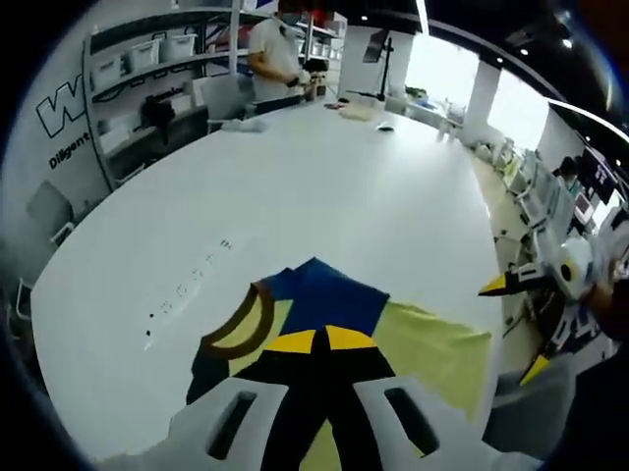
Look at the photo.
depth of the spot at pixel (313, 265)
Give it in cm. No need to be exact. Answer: Approximately 36cm
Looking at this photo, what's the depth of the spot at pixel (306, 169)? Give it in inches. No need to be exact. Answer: Approximately 23in
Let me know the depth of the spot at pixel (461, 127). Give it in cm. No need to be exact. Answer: Approximately 371cm
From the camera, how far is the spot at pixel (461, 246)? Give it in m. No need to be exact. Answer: Approximately 0.43m
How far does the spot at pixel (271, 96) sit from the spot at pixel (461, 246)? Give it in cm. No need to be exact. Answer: Approximately 134cm
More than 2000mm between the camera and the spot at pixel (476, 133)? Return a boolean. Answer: True
